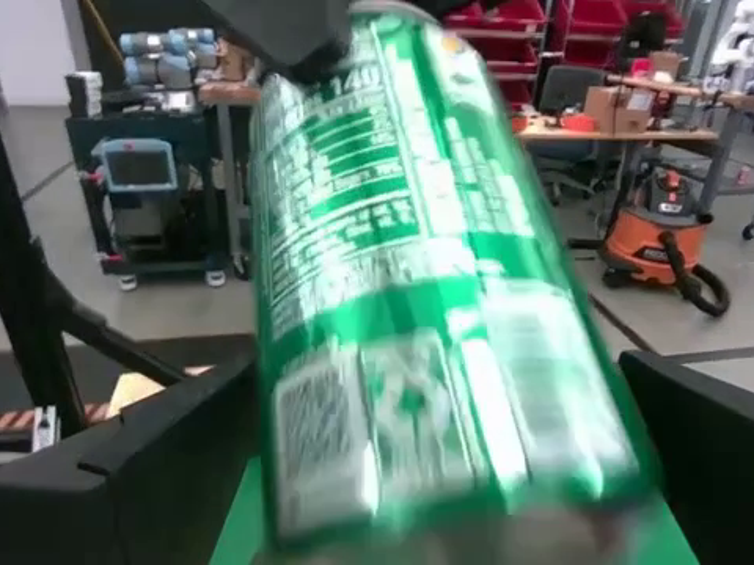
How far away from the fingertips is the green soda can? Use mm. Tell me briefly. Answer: 43 mm away.
